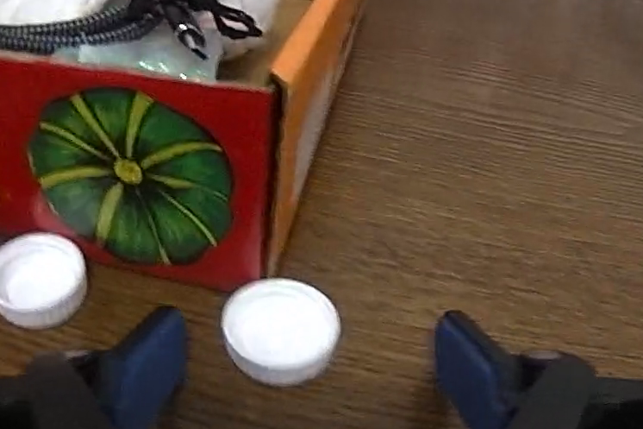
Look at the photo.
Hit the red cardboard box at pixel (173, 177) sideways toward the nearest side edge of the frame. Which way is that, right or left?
left

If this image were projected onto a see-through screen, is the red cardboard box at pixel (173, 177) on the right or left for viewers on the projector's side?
left

